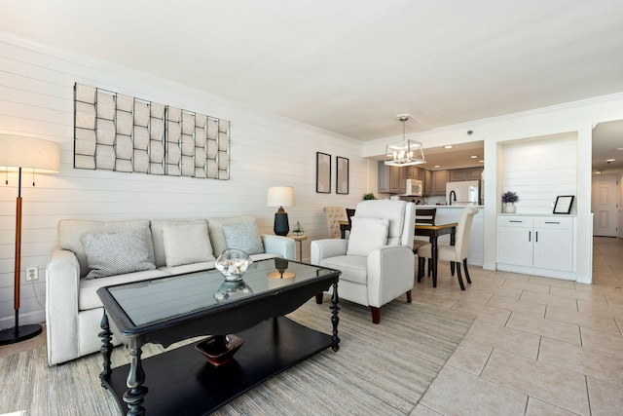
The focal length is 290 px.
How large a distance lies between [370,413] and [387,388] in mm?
247

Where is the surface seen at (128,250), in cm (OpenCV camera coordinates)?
(-156, 36, 243)

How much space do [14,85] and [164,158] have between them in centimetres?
129

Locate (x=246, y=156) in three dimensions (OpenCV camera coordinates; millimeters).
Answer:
(-927, -739, 4109)

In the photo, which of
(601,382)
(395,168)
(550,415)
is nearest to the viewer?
(550,415)

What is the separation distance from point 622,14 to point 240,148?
151 inches

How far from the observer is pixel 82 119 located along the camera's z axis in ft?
9.04

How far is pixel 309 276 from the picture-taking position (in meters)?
2.03

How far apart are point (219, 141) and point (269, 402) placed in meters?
3.12

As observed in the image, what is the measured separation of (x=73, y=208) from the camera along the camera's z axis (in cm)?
273

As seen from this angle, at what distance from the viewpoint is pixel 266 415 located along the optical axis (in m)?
1.43

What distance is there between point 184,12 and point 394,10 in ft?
5.04

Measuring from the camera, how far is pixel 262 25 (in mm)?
2281

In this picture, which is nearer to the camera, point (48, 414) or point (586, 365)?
point (48, 414)

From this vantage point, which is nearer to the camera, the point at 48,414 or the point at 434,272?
the point at 48,414

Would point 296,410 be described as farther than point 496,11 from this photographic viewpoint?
No

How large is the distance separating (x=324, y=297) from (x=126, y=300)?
2145 millimetres

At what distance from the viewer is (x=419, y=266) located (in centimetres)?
402

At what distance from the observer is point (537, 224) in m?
4.25

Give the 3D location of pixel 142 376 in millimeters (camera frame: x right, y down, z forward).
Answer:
(-702, 700, 1193)

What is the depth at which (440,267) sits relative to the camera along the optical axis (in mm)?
4832

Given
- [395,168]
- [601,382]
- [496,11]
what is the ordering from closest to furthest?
[601,382] → [496,11] → [395,168]

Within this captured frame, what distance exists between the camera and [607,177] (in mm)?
9422
